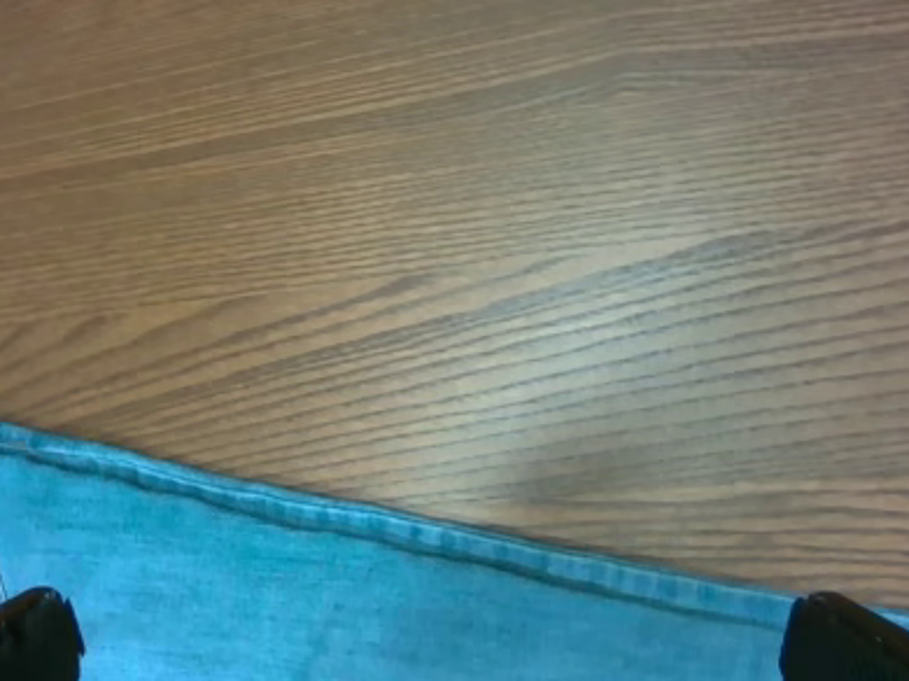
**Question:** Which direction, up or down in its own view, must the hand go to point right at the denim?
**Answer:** down

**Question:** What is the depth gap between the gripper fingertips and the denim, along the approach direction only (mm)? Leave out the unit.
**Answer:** 218

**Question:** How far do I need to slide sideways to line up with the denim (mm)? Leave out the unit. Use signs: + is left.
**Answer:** +52

